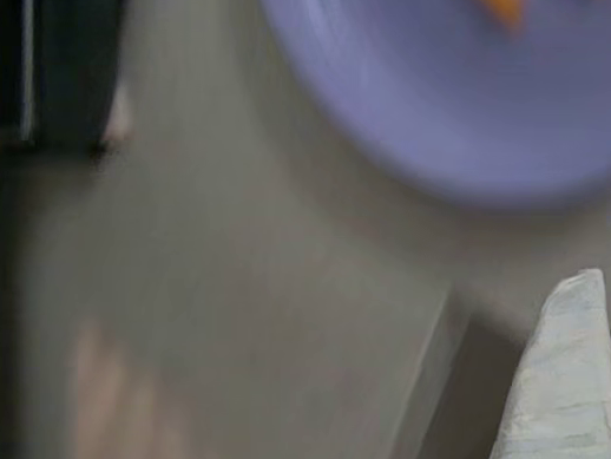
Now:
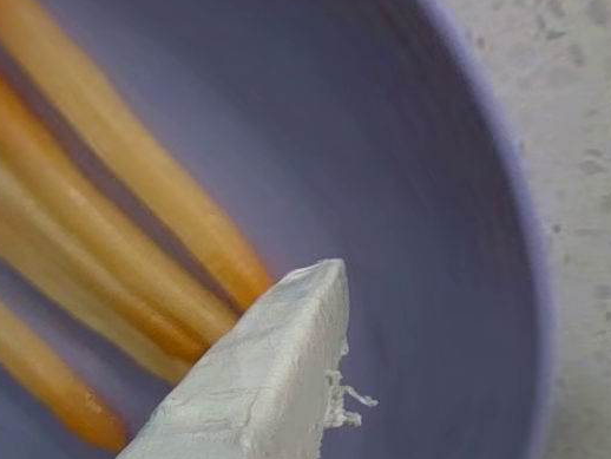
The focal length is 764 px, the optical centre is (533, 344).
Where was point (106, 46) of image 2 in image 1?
out of view
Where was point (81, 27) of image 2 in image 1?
out of view
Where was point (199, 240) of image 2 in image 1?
out of view
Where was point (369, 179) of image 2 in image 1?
out of view
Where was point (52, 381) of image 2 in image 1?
out of view
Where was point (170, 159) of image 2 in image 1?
out of view
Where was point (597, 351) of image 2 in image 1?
out of view
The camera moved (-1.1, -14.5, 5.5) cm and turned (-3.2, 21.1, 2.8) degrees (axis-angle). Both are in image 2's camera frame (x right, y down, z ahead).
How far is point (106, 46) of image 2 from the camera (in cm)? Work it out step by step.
Same point in image 1: out of view, so can't triangulate
Depth by eye ≈ 14.2 cm
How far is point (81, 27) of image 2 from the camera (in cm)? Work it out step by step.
Same point in image 1: out of view, so can't triangulate
Depth by eye ≈ 14.1 cm
